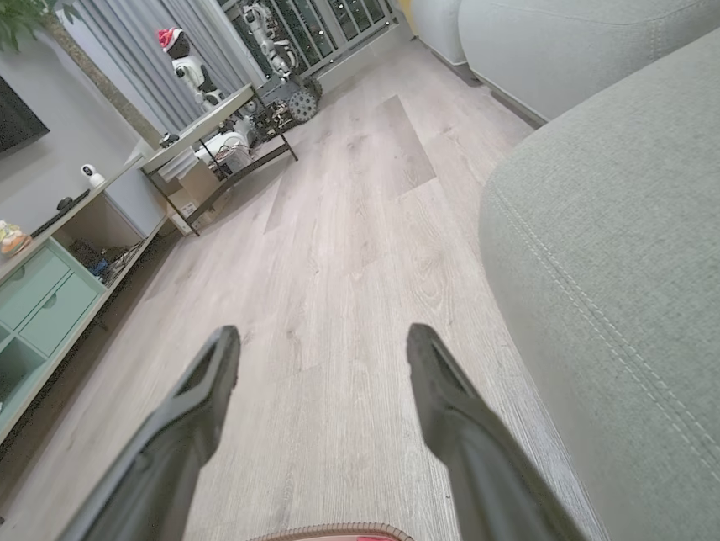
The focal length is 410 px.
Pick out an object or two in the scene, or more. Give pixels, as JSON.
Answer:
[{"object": "low table", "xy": [228, 108]}]

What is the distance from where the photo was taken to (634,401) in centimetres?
24.3

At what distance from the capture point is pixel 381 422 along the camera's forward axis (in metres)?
0.74

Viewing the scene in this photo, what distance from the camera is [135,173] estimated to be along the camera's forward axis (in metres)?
2.23

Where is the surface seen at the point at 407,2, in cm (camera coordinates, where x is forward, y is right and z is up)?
(255.6, 28.9, 161.8)

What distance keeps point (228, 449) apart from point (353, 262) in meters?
0.58

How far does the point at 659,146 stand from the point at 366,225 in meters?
1.02

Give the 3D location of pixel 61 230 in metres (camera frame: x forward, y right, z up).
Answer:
(2.088, -1.581, 0.214)

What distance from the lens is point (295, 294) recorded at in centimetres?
123.6

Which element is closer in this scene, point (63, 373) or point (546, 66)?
point (546, 66)

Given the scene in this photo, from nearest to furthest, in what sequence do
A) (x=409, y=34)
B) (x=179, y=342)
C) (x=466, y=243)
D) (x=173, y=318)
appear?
(x=466, y=243) → (x=179, y=342) → (x=173, y=318) → (x=409, y=34)

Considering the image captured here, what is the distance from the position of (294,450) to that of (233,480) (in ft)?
0.48

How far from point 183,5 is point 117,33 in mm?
565

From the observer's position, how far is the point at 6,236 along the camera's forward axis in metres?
1.70

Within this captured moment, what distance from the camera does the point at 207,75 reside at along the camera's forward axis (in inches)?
126.43

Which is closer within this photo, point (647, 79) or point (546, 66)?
point (647, 79)

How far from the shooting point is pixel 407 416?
2.375 feet

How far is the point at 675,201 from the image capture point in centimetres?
29.5
